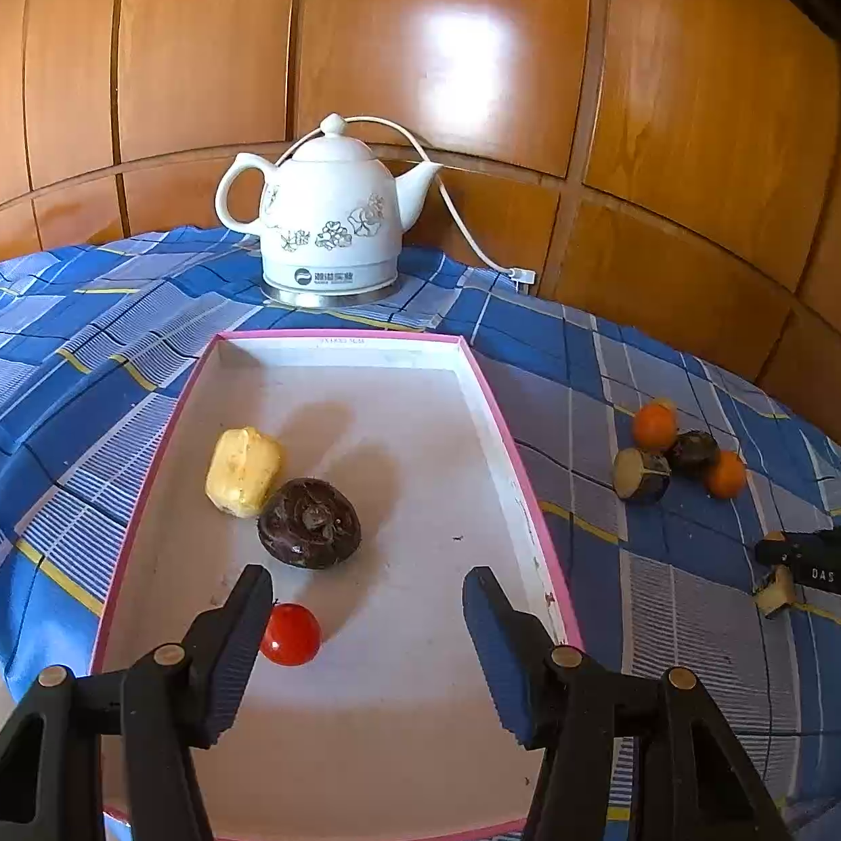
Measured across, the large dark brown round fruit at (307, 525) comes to 43 mm.
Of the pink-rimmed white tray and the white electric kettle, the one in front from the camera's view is the pink-rimmed white tray.
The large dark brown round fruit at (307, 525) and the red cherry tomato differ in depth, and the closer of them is the red cherry tomato.
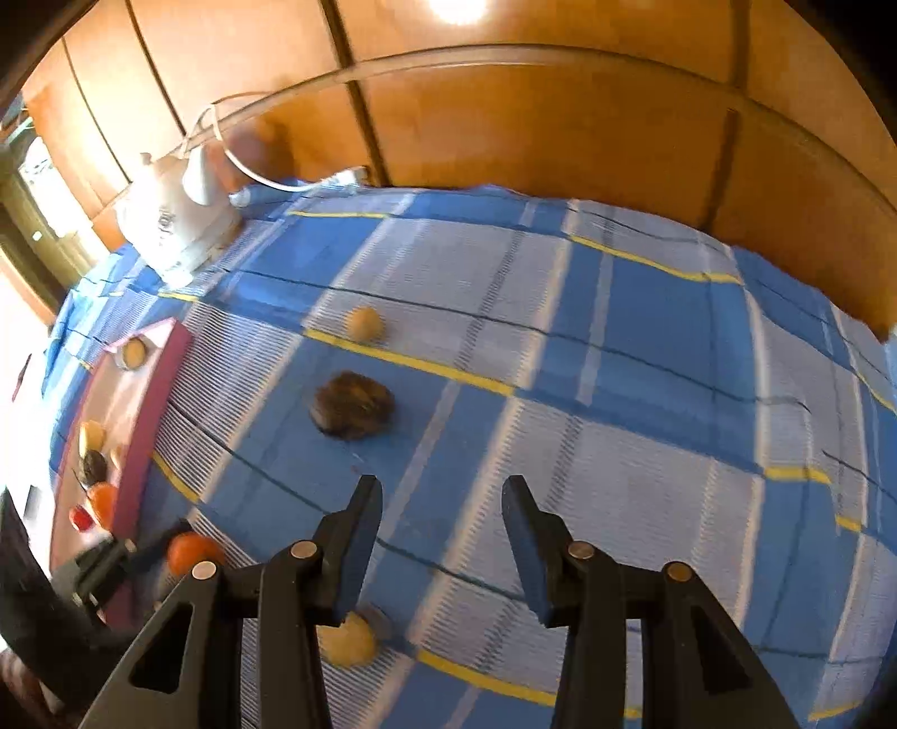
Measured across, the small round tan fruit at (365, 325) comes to 26 mm.
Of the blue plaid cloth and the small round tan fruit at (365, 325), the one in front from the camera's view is the blue plaid cloth.
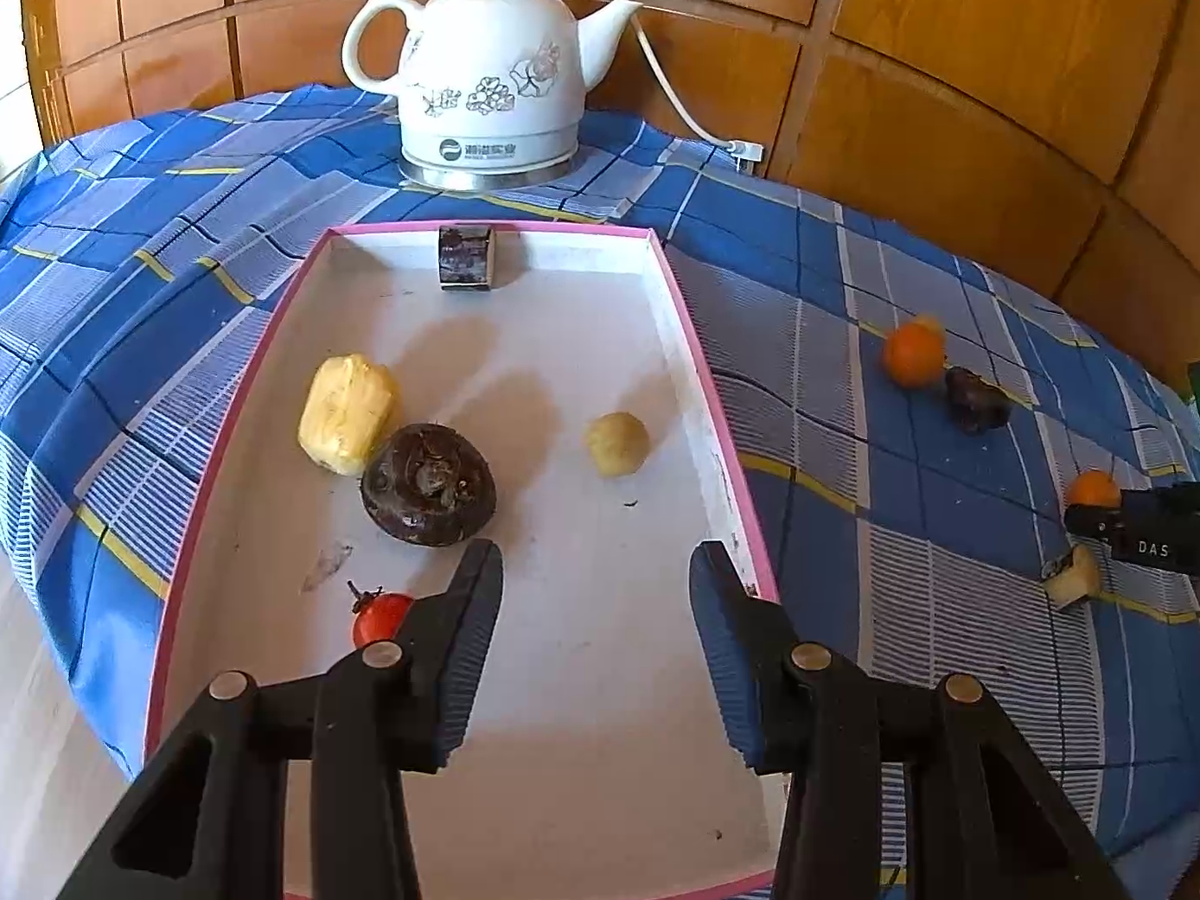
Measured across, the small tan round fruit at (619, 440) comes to 23 mm.
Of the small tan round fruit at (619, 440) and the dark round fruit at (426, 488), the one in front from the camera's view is the dark round fruit.
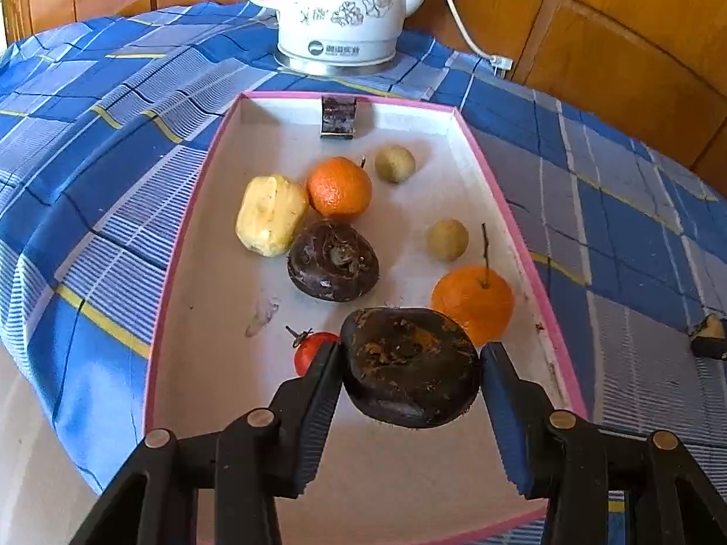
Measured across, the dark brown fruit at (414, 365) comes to 42 mm.
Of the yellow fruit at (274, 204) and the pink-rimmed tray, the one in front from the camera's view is the pink-rimmed tray.
